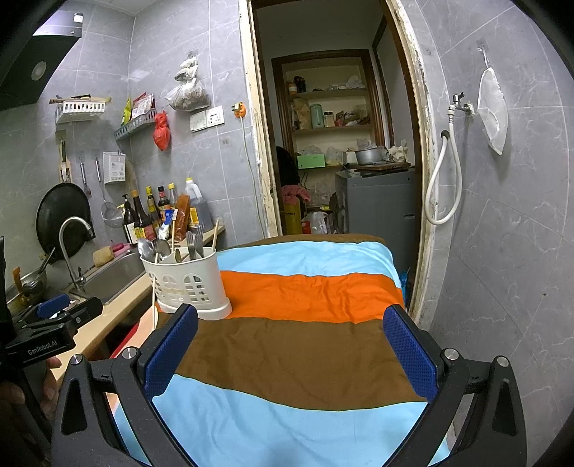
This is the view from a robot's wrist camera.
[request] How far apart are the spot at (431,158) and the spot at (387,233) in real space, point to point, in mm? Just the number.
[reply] 604
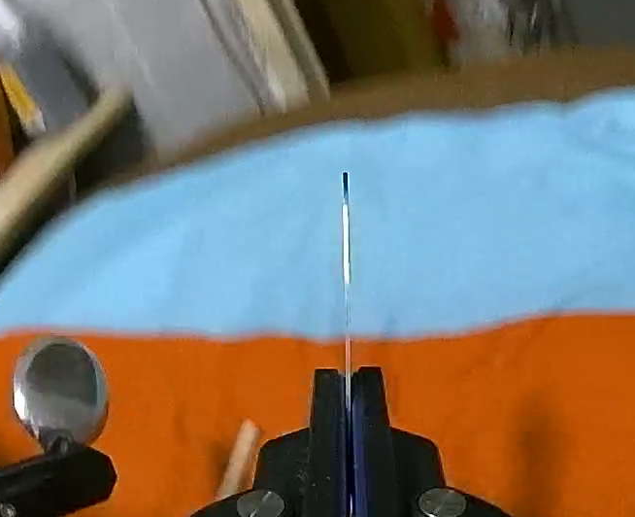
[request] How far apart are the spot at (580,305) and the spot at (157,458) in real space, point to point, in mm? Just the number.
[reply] 196
